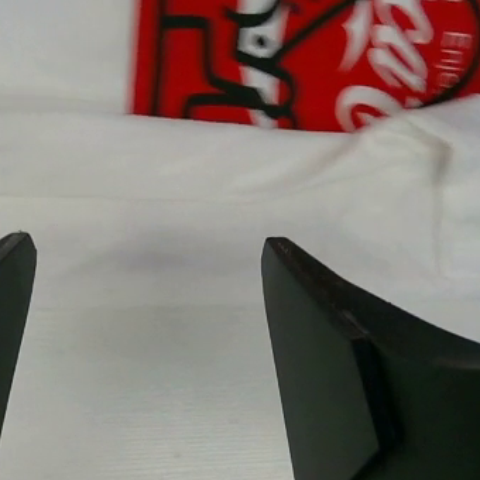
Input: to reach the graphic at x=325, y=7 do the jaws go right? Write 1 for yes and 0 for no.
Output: 1
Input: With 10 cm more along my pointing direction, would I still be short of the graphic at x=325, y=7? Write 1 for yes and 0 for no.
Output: 1
